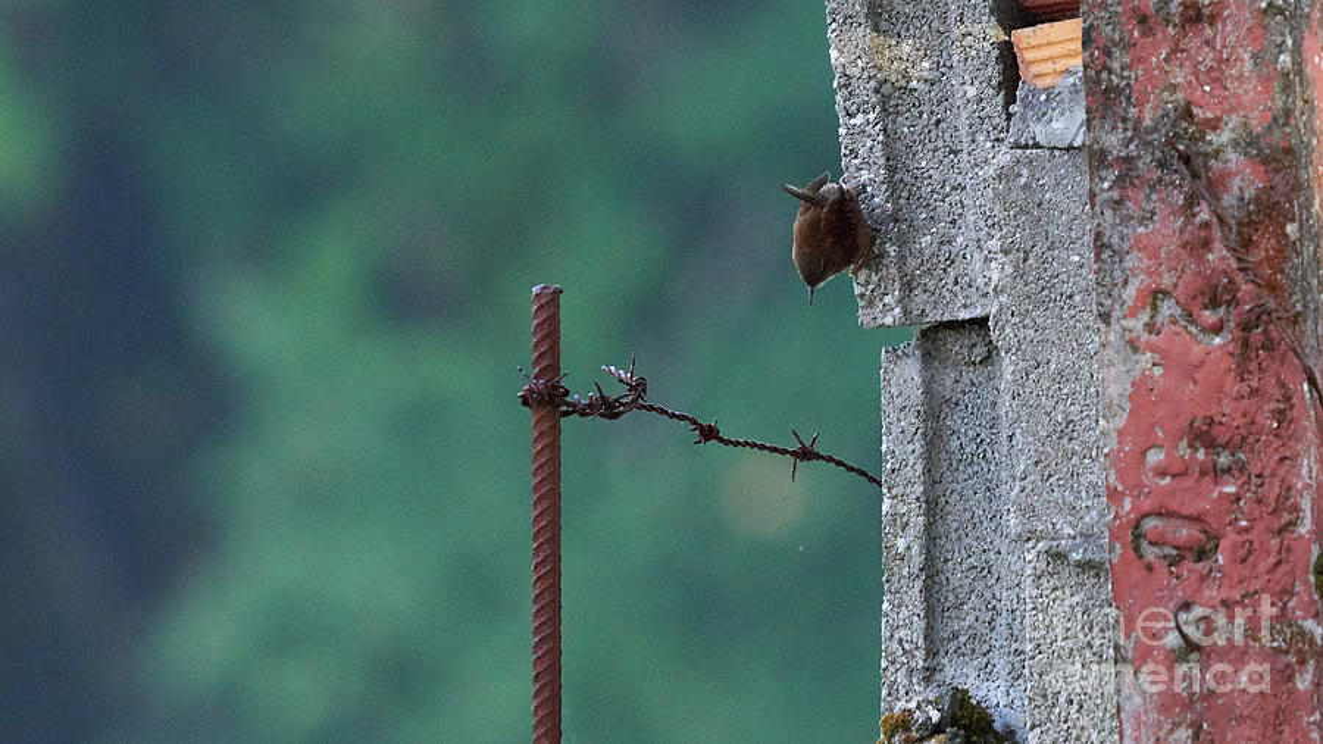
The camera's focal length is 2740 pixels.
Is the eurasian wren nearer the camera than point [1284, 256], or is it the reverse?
Should be point [1284, 256].

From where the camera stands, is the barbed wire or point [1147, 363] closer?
Point [1147, 363] sits closer.

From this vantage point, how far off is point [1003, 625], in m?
The depth is 1.44 m.

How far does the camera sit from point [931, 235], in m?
Depth: 1.48 m.

